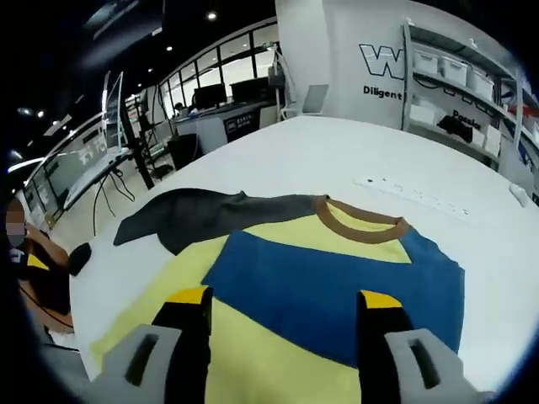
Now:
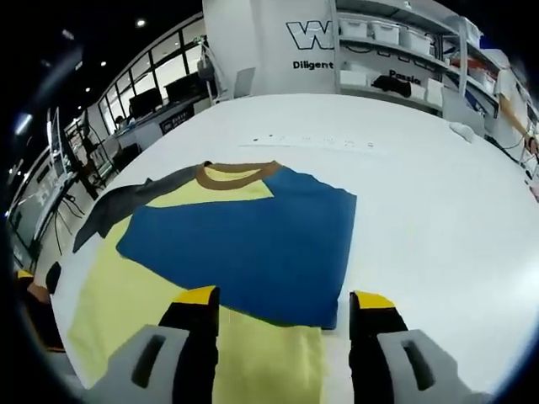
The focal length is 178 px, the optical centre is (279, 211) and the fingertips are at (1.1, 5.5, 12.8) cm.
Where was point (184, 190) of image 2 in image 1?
[300, 225]
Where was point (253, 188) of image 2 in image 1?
[389, 247]
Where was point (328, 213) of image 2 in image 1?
[451, 288]
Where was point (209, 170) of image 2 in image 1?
[332, 207]
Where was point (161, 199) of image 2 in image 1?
[268, 228]
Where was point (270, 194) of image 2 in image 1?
[408, 260]
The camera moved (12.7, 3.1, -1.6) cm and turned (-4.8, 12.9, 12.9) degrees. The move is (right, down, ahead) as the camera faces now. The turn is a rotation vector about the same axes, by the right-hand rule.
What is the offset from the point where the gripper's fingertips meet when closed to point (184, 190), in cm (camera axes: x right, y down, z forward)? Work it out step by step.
Same point in image 1: (300, 225)
Lens distortion: too large to triangulate
Depth by eye ≈ 24.5 cm
Right of the camera ≈ -14.7 cm
Down from the camera ≈ -3.2 cm
From the fingertips = (right, down, depth) - fingertips = (-14.7, -3.2, 24.5) - (1.1, 5.5, 12.8) = (-15.8, -8.7, 11.7) cm
Would closing now pinch that exact spot? no
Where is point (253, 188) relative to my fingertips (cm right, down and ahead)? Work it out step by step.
Same point in image 1: (389, 247)
Lens distortion: too large to triangulate
Depth by eye ≈ 22.4 cm
Right of the camera = (x - centre x) × depth / focal length = (253 - 279) × 22.4 / 178 = -3.3 cm
Down from the camera = (y - centre y) × depth / focal length = (188 - 211) × 22.4 / 178 = -2.9 cm
From the fingertips = (right, down, depth) - fingertips = (-3.3, -2.9, 22.4) - (1.1, 5.5, 12.8) = (-4.4, -8.4, 9.6) cm
Would closing now pinch that exact spot? no
